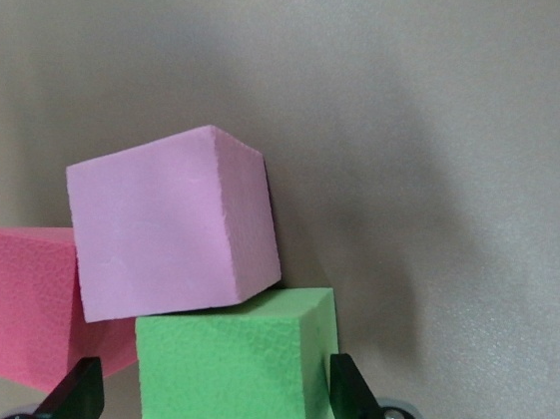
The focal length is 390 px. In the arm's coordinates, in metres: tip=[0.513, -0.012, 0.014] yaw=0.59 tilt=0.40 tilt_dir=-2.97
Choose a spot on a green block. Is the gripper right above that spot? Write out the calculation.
Green block: at (235, 376)
Going straight down, the gripper lands at: (217, 361)
Error right in the picture: about 0.024 m
Error up in the picture: about 0.009 m, after correcting for the viewing angle (in raw pixels, the point is below the landing spot)
Picture right, in the arm's axes = (cos(yaw), sin(yaw)) = (cos(0.59), sin(0.59)) = (0.831, 0.556)
Picture up, in the arm's axes = (-sin(yaw), cos(yaw)) = (-0.556, 0.831)
Move = error right * picture right + error up * picture up = 0.024 * (0.831, 0.556) + 0.009 * (-0.556, 0.831) = (0.015, 0.021) m
Goal = tip + move = (0.513, -0.012) + (0.015, 0.021) = (0.528, 0.009) m
Distance to move = sqrt(0.015^2 + 0.021^2) = 0.026 m
Lined up (within 0.02 m)? 0.026 >= 0.02, so no
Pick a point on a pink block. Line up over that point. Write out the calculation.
Pink block: at (173, 223)
Going straight down, the gripper lands at: (217, 361)
Error right in the picture: about 0.005 m, after correcting for the viewing angle (in raw pixels, the point is left of the landing spot)
Error up in the picture: about 0.057 m
Picture right, in the arm's axes = (cos(yaw), sin(yaw)) = (cos(0.59), sin(0.59)) = (0.831, 0.556)
Picture up, in the arm's axes = (-sin(yaw), cos(yaw)) = (-0.556, 0.831)
Move = error right * picture right + error up * picture up = 0.005 * (0.831, 0.556) + 0.057 * (-0.556, 0.831) = (-0.028, 0.050) m
Goal = tip + move = (0.513, -0.012) + (-0.028, 0.050) = (0.485, 0.038) m
Distance to move = sqrt((-0.028)^2 + 0.050^2) = 0.057 m
Lined up already (within 0.02 m)? 0.057 >= 0.02, so no
